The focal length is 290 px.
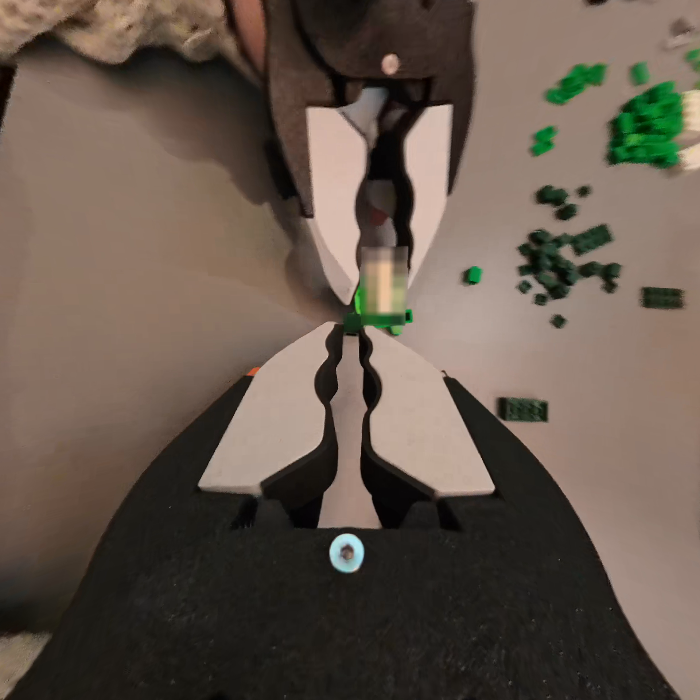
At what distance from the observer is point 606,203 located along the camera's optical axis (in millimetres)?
231

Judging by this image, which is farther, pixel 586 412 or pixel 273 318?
pixel 586 412

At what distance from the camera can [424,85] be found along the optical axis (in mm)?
134

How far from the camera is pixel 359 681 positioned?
0.037 m

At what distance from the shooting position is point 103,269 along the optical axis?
188mm

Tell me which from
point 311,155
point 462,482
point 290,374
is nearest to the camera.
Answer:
point 462,482

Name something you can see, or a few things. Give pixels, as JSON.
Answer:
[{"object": "assembly", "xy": [354, 322]}]

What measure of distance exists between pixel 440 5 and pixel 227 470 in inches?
7.02

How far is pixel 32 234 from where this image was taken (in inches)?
7.25

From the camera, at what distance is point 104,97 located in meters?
0.192

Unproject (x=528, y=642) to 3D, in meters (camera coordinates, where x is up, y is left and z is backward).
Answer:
(-0.040, -0.025, -0.040)

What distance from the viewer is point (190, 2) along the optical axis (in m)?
0.148

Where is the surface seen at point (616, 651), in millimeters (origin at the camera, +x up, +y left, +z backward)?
(-43, -38, -42)

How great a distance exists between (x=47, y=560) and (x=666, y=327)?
0.461 meters

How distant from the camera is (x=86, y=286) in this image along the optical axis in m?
0.187

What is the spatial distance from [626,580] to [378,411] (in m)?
0.288

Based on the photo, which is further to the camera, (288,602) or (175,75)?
(175,75)

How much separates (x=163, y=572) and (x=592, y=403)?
276mm
